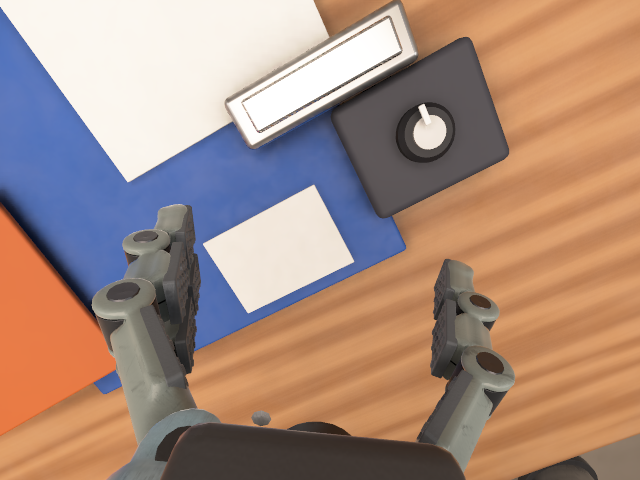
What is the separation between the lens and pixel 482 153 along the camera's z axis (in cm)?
26.0

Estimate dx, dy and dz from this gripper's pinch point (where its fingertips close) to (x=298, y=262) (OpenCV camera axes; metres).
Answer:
(-0.022, 0.014, 0.162)

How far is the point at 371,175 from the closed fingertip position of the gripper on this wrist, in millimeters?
145

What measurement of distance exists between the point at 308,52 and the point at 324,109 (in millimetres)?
43

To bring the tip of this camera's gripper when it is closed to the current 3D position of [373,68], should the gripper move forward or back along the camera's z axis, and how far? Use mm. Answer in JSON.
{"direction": "forward", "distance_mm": 83}

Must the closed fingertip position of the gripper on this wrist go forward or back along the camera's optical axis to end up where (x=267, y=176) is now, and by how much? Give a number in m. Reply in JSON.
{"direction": "forward", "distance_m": 0.142}

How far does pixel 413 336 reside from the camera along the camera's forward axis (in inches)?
13.60

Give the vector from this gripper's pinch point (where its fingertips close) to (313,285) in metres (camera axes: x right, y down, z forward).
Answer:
(-0.006, 0.039, 0.172)

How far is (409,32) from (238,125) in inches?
6.01

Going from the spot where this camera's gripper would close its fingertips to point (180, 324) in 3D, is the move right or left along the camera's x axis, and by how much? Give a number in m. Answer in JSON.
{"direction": "left", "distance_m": 0.050}

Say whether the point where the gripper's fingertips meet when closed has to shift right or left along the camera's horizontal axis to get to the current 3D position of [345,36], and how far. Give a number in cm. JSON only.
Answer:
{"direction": "right", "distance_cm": 2.0}

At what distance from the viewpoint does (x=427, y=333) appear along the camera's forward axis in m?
0.344

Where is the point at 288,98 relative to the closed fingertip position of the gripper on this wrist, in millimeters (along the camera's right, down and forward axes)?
(-24, -121, 87)

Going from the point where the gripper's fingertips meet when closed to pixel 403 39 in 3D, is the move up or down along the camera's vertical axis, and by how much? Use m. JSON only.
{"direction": "up", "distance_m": 0.165}

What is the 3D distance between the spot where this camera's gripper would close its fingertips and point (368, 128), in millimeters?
158

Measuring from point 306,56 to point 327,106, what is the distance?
1.55 inches

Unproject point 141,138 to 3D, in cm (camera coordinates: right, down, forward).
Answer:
(-16.6, -9.4, 27.5)

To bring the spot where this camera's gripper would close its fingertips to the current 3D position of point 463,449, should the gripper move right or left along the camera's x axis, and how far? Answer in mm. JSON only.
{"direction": "right", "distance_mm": 36}

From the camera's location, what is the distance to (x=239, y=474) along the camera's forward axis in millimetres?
29

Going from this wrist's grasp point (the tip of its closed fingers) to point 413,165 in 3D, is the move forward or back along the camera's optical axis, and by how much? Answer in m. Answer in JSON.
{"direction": "forward", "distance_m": 0.117}
